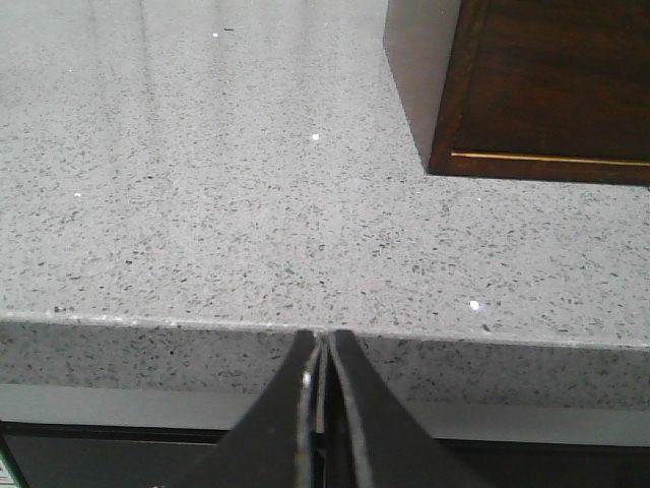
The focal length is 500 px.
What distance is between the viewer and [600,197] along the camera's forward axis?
270mm

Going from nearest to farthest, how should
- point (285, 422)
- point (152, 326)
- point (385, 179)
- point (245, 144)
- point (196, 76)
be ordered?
point (285, 422) → point (152, 326) → point (385, 179) → point (245, 144) → point (196, 76)

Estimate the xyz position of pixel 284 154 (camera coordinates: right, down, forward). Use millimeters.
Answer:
(-24, -42, 298)

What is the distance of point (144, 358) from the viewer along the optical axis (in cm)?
19.5

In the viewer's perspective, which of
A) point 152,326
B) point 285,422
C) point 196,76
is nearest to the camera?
point 285,422

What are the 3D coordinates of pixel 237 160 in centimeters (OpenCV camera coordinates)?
(-5.1, -3.7, 29.0)

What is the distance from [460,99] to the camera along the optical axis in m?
0.256

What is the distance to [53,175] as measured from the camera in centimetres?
26.8

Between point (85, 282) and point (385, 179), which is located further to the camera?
point (385, 179)

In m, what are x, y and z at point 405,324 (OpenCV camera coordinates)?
(0.031, 0.039, 0.191)

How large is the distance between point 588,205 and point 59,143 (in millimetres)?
297

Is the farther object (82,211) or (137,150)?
(137,150)

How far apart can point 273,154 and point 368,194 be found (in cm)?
6.8

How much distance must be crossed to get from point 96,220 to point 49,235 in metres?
0.021

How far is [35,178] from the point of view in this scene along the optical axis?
26.5cm

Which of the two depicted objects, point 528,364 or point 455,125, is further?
point 455,125

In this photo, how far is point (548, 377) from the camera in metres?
0.193

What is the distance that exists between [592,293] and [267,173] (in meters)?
0.169

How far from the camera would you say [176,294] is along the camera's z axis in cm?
20.0

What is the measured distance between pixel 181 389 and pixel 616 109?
247 mm

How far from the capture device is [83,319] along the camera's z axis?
7.44 inches

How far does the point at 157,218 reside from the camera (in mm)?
241

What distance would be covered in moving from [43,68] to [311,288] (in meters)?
0.324
